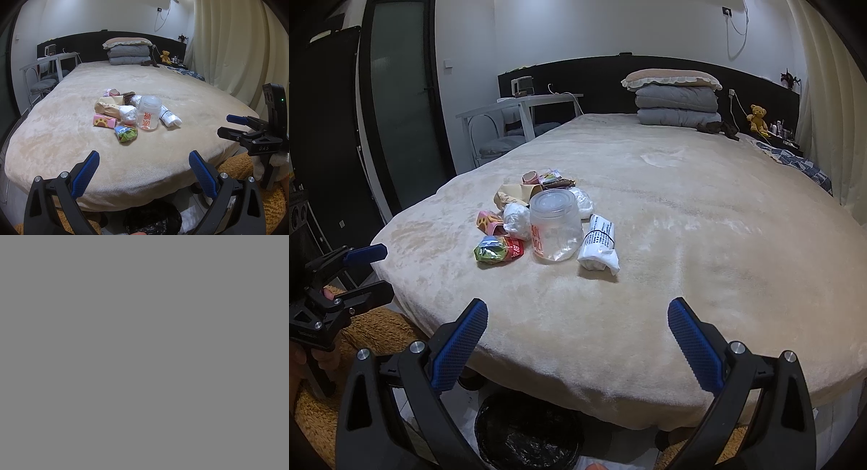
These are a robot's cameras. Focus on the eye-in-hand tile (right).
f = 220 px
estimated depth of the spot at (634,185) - 16.8 inches
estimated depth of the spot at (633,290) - 9.4 inches
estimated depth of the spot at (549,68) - 64.2 inches
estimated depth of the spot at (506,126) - 72.0 inches
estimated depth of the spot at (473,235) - 13.5 inches
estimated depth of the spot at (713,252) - 10.0 inches
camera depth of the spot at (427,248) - 12.9 inches
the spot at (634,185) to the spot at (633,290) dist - 10.1 inches
